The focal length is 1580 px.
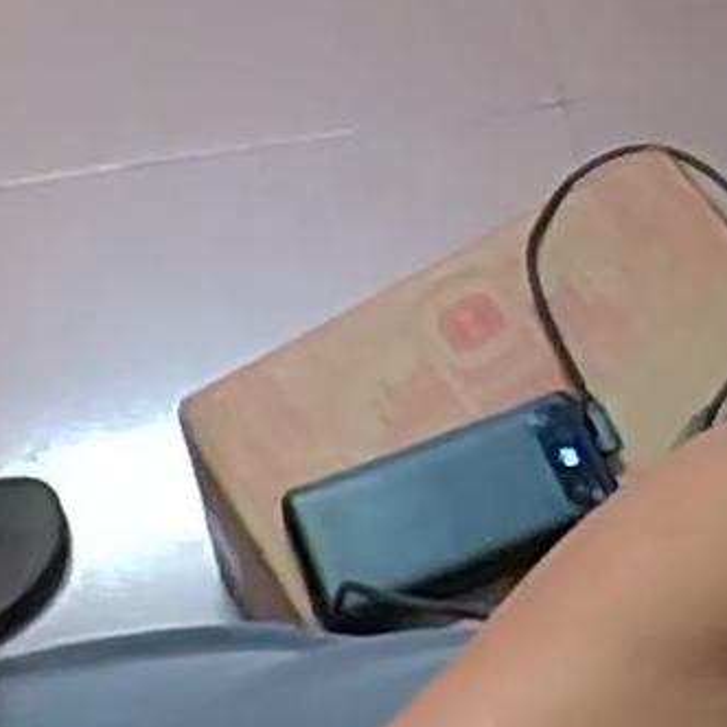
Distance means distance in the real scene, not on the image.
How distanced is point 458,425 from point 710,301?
156 mm

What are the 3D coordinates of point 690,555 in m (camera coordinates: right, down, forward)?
(0.088, 0.051, 0.427)

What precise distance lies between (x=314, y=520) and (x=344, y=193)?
444mm

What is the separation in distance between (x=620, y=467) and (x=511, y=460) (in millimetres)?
56

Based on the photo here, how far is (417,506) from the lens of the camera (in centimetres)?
76.9

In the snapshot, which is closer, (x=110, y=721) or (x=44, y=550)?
(x=110, y=721)

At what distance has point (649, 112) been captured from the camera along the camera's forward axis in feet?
3.771

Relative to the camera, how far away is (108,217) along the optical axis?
3.800ft

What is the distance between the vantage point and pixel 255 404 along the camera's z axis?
80.9 centimetres

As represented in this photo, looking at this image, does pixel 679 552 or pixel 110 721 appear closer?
pixel 679 552

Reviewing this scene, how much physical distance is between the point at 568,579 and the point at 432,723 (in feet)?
0.169

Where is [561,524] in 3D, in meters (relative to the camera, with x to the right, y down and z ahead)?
(0.095, 0.076, 0.762)

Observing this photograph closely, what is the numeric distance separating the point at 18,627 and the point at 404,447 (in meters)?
0.304

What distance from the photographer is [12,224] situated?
114.9cm

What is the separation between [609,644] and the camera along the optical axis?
16.62 inches

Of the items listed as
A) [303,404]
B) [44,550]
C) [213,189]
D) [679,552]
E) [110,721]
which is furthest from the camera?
[213,189]

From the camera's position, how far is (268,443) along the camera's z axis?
31.52 inches

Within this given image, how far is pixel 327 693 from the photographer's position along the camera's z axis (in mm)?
558

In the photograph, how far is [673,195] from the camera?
0.859m

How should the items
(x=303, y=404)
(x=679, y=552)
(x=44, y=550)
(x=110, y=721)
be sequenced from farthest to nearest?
(x=44, y=550) → (x=303, y=404) → (x=110, y=721) → (x=679, y=552)

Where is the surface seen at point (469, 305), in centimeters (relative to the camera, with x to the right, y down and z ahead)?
(5.6, -3.1, 83.8)

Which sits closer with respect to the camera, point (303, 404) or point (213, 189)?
point (303, 404)

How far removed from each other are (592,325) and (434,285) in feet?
0.283
